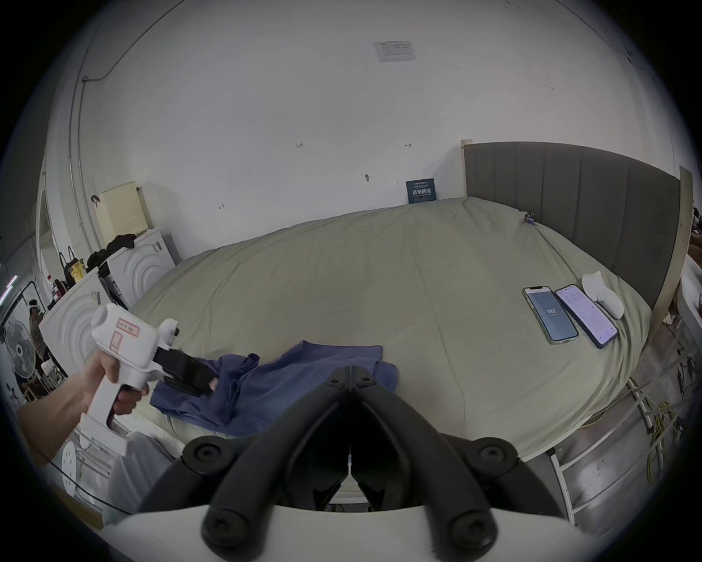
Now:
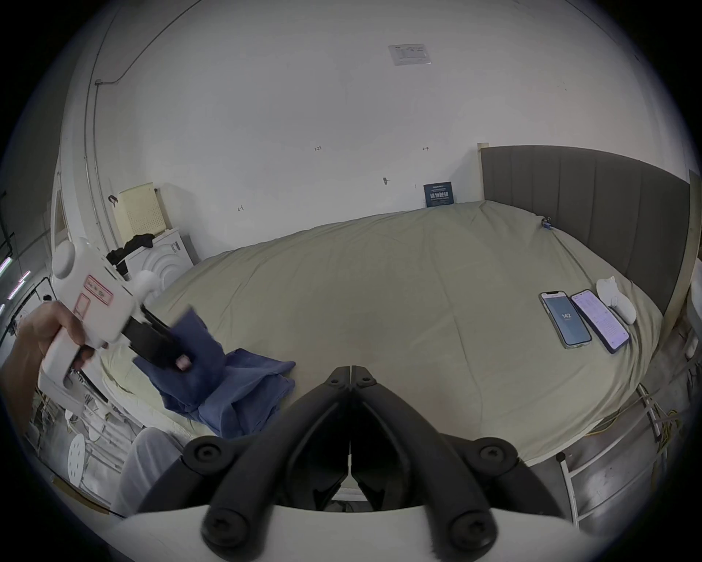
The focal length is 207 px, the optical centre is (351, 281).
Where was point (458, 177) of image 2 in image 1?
[441, 173]
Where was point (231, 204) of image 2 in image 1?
[212, 202]
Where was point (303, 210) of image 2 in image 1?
[284, 208]
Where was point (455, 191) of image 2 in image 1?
[437, 187]
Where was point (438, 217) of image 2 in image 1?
[420, 213]
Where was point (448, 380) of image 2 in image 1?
[429, 378]
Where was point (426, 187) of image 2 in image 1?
[408, 183]
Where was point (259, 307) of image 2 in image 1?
[238, 307]
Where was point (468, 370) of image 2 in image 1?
[449, 368]
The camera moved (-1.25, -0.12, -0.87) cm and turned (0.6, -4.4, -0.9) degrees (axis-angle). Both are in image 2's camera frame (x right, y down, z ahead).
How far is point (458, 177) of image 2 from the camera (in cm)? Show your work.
Same point in image 1: (441, 173)
Lens distortion: too large to triangulate
Depth by eye ~ 105.4 cm
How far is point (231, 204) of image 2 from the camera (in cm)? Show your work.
Same point in image 1: (212, 202)
Lens distortion: too large to triangulate
Depth by eye ~ 126.4 cm
